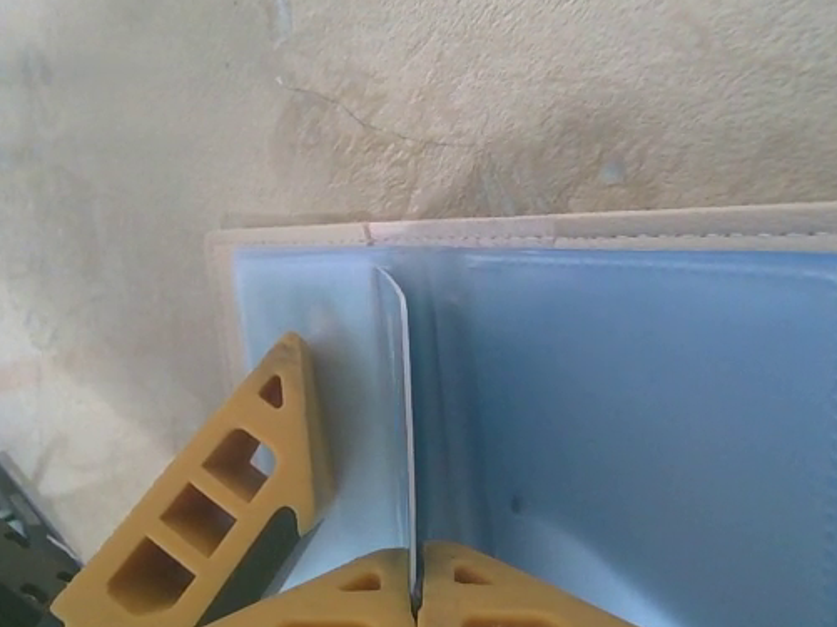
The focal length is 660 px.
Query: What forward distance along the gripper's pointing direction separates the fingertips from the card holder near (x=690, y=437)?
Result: 6 millimeters
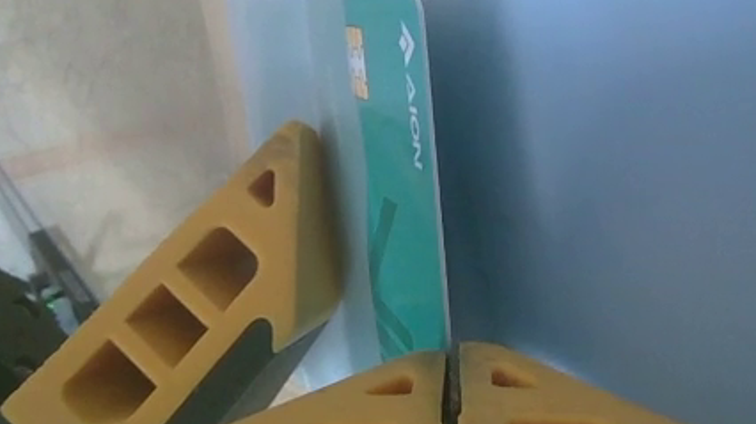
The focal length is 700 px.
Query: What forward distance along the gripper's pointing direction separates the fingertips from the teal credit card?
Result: 25 millimeters
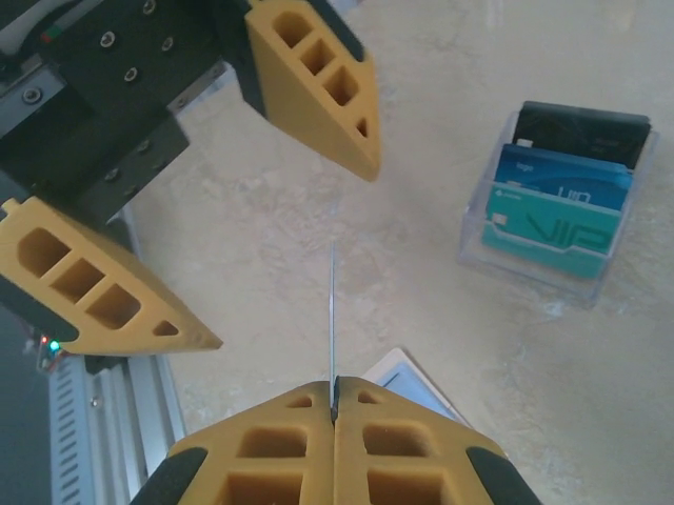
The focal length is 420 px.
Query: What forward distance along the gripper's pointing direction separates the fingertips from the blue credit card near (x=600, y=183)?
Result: 215 millimeters
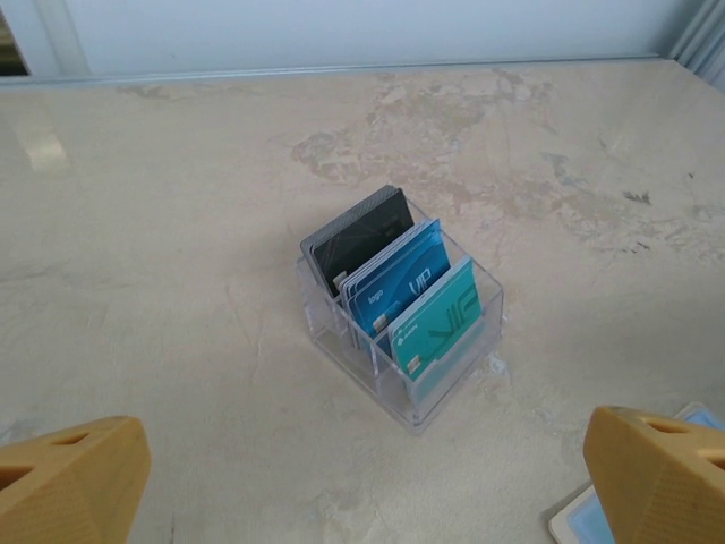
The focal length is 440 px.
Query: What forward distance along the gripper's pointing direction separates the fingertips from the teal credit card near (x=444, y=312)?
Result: 178 millimeters
